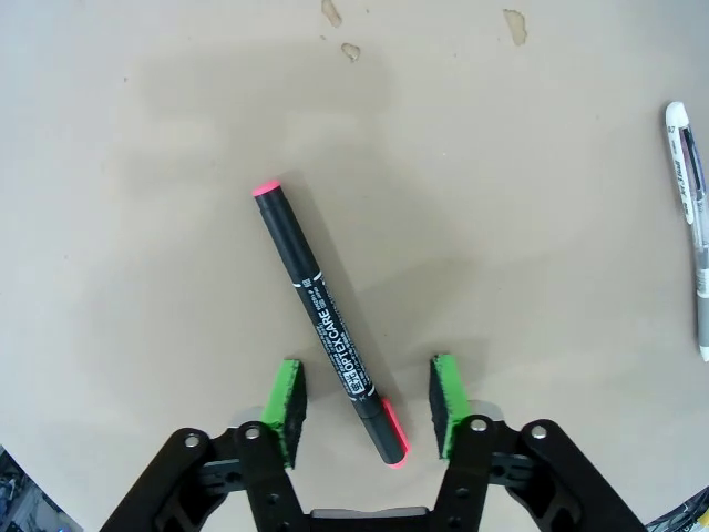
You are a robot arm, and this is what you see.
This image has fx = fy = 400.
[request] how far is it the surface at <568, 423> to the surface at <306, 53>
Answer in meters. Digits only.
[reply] 0.196
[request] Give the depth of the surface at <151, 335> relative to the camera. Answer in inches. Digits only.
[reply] 5.8
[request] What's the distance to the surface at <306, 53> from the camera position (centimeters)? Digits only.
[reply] 10.9
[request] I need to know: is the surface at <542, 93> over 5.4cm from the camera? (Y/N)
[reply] Y
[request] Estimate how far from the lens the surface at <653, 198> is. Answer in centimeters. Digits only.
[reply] 12.7
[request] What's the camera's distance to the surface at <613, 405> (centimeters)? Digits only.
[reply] 16.7
